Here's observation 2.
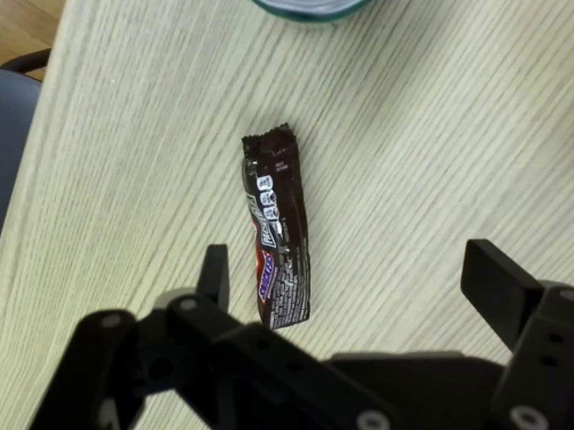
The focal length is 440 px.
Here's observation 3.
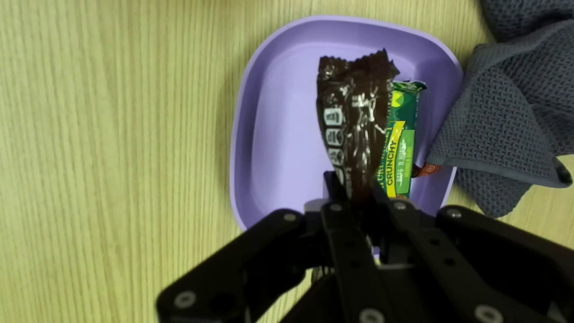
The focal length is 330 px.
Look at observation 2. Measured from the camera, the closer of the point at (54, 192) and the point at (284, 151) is the point at (284, 151).
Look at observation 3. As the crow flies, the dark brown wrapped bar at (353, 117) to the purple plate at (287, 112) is 13.5 centimeters.
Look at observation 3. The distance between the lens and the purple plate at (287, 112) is 26.1 centimeters.
